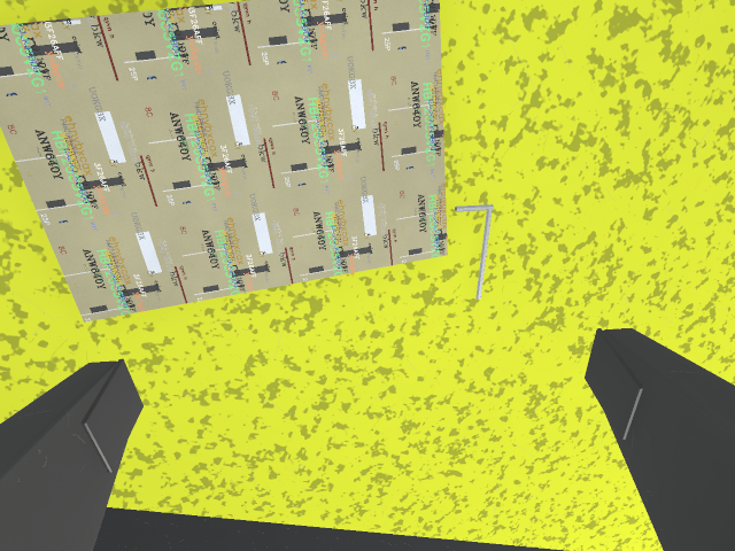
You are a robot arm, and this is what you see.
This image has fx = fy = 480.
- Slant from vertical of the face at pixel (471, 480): 90°
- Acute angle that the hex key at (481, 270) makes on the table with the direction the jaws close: 86°
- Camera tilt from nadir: 27°
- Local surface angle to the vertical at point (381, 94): 90°
